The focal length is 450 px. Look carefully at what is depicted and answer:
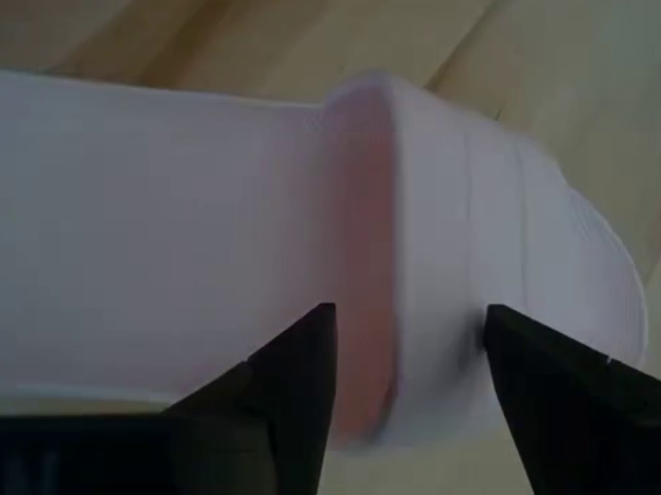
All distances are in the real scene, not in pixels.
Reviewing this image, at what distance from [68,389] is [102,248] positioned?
37 millimetres

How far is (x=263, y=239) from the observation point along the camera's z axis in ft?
0.441

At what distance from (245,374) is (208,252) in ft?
0.218

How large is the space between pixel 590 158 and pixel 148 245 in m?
0.180

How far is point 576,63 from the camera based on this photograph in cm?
19.2

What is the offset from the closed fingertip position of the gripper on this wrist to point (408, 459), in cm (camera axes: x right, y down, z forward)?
(0.6, 5.2, 3.9)

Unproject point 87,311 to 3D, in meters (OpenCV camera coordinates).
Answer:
(-0.063, 0.017, 0.122)

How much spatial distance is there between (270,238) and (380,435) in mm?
64

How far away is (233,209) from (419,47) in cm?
9.7

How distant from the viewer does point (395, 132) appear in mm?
105

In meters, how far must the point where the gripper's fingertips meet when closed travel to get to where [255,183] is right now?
0.065

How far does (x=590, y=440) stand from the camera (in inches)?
2.41

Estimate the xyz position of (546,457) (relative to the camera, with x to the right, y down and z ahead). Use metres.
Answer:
(0.038, 0.037, 0.074)

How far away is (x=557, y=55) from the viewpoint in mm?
190

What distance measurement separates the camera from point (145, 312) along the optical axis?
0.125 metres

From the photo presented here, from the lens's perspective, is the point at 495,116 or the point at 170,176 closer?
the point at 170,176

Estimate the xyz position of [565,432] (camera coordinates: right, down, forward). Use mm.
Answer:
(38, 30, 68)

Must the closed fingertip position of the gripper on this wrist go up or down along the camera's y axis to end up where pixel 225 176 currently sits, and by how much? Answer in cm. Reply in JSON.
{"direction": "up", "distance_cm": 4.1}

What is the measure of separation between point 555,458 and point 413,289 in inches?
1.67

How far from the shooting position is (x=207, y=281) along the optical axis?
5.10 inches

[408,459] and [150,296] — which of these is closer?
[150,296]

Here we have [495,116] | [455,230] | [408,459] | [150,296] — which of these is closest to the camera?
[455,230]

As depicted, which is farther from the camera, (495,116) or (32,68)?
(495,116)

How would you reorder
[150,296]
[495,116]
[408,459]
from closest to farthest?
[150,296], [408,459], [495,116]

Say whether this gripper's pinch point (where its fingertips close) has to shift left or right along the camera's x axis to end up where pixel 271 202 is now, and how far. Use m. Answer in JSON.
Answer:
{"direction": "left", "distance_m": 0.038}

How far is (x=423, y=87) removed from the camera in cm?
16.7

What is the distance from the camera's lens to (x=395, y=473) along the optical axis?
5.72 inches
